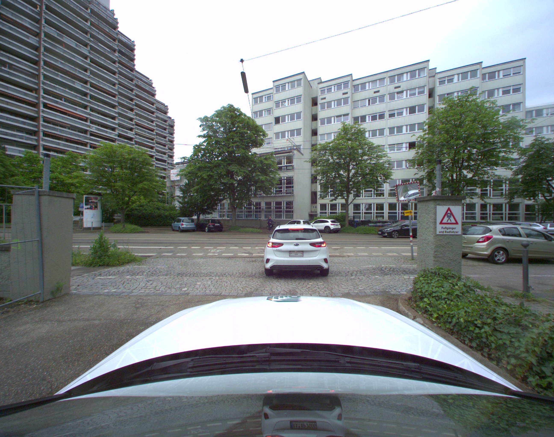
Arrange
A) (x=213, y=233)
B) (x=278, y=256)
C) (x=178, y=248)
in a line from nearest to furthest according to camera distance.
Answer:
(x=278, y=256) < (x=178, y=248) < (x=213, y=233)

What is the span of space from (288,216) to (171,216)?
651 inches

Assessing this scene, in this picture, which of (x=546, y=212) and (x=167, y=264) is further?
(x=546, y=212)

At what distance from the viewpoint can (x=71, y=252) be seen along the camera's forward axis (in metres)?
4.06

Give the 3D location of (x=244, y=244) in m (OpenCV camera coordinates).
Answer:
(-2.20, 1.62, 12.48)

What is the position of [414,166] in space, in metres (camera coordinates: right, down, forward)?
(18.95, -7.18, 29.46)

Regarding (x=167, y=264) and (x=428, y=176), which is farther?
(x=428, y=176)

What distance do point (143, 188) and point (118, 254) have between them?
19690 mm

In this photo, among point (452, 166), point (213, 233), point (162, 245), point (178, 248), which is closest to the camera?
point (178, 248)

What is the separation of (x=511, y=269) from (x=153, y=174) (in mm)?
30760

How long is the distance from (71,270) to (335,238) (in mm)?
14885

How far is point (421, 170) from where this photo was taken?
94.1 ft

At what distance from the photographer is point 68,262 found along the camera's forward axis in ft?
13.2

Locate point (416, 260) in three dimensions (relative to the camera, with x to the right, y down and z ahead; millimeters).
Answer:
(2765, 874, 4212)

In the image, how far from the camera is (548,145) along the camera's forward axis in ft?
77.6

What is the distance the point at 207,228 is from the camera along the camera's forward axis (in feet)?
72.6

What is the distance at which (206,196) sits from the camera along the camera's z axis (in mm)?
24354

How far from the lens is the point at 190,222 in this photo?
22.3m

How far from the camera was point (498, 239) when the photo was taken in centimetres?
775

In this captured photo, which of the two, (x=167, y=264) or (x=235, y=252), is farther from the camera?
(x=235, y=252)

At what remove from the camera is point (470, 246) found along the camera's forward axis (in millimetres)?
8215

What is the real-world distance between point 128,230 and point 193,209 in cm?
776

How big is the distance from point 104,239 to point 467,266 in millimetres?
12321
